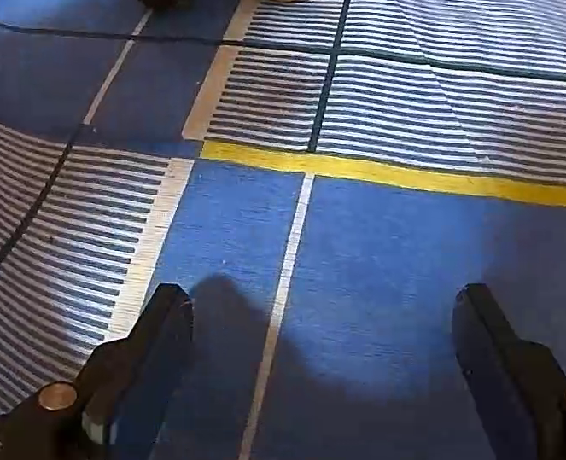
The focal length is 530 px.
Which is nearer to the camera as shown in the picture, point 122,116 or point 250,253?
point 250,253

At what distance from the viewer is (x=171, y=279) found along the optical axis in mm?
132

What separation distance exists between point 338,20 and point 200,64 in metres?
0.051

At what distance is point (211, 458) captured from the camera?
0.109 metres

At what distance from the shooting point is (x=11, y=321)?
0.414 ft

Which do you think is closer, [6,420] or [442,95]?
[6,420]

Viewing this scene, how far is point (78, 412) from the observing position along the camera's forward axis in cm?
7.6

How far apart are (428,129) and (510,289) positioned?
5.4 centimetres

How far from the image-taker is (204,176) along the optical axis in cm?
14.6

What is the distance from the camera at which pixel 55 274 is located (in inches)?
5.30

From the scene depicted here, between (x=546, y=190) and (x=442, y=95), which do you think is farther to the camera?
(x=442, y=95)

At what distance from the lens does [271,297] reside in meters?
0.127

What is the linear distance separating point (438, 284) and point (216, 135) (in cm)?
7.7

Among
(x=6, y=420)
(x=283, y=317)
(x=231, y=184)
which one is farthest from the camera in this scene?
(x=231, y=184)

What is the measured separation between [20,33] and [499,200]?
19.1 centimetres

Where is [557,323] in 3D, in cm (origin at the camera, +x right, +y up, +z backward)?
(6.6, -2.5, -11.4)

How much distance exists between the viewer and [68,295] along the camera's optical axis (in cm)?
13.1

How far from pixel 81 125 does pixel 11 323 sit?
0.226 feet

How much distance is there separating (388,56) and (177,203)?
8.2 centimetres

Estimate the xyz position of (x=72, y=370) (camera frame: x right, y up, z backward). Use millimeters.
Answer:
(-52, -36, -121)

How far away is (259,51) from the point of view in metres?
0.169

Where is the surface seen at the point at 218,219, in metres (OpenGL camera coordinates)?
(-0.017, 0.003, -0.139)

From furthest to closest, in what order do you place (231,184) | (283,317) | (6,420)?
(231,184) > (283,317) > (6,420)
